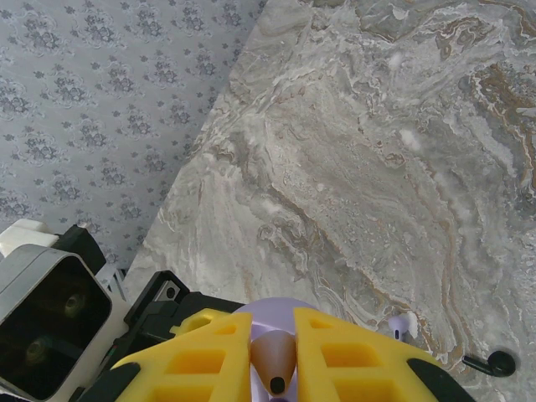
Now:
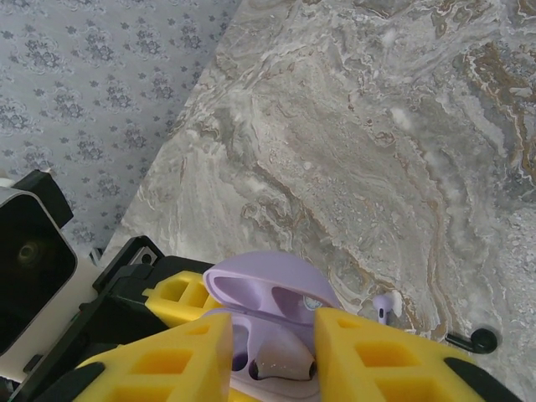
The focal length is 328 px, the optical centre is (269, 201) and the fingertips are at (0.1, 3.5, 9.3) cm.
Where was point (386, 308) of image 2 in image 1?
[402, 330]
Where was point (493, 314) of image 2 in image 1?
[510, 336]
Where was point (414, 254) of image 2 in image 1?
[427, 274]
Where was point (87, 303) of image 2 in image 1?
[120, 338]
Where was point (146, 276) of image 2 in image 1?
[173, 314]
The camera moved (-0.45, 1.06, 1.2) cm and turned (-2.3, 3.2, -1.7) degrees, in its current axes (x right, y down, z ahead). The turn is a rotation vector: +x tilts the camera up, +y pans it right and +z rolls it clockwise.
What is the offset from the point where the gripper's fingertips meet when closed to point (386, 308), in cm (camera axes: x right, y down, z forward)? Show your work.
Match in image 1: (402, 330)
Lens distortion: small
Without the rotation = (402, 330) rotated by (2.3, -3.2, 1.7) degrees = (376, 316)
Parallax in x = 376 - 386 = -10 px
Pixels from centre = 376 - 269 = 107 px
Depth = (focal length · move right - pixels from centre · move ahead) / parallax = (328 · (-0.45) - 107 · 1.2) / (-10) = (-147.6 - 128.4) / (-10) = -276 / (-10) = 27.6 cm
Right of the camera ≈ 10.0 cm
Down from the camera ≈ 9.1 cm
From the fingertips = (right, down, depth) - fingertips = (10.0, 9.1, 27.6) - (0.1, 3.5, 9.3) = (9.9, 5.6, 18.3) cm
Between the fingers? no
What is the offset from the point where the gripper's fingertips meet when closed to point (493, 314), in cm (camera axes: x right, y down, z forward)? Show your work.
Match in image 1: (510, 336)
Lens distortion: small
Without the rotation = (510, 336) rotated by (2.3, -3.2, 1.7) degrees = (476, 323)
Parallax in x = 476 - 493 = -17 px
Pixels from centre = 476 - 269 = 207 px
Depth = (focal length · move right - pixels from centre · move ahead) / parallax = (328 · (-0.45) - 207 · 1.2) / (-17) = (-147.6 - 248.4) / (-17) = -396 / (-17) = 23.3 cm
Right of the camera ≈ 16.2 cm
Down from the camera ≈ 8.1 cm
From the fingertips = (right, down, depth) - fingertips = (16.2, 8.1, 23.3) - (0.1, 3.5, 9.3) = (16.1, 4.6, 14.0) cm
Between the fingers? no
